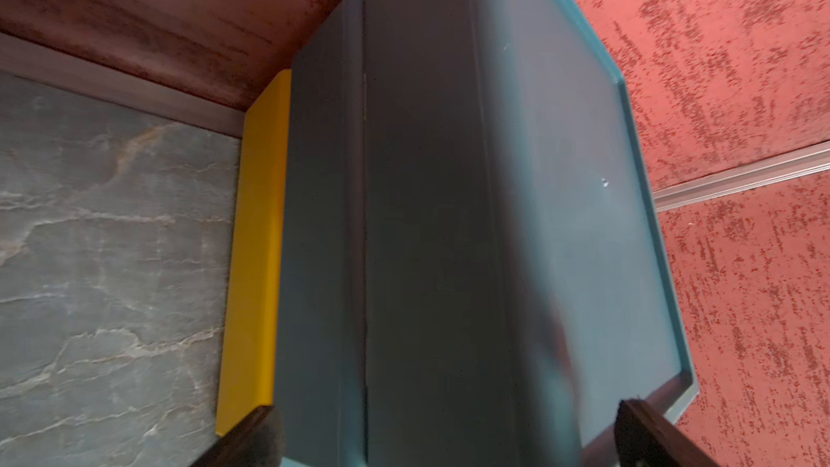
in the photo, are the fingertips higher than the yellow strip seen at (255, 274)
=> No.
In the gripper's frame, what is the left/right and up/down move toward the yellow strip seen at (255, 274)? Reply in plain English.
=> Move the gripper 11 cm to the left and 3 cm down.
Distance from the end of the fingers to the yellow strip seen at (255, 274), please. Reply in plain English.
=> Close to 16 cm.
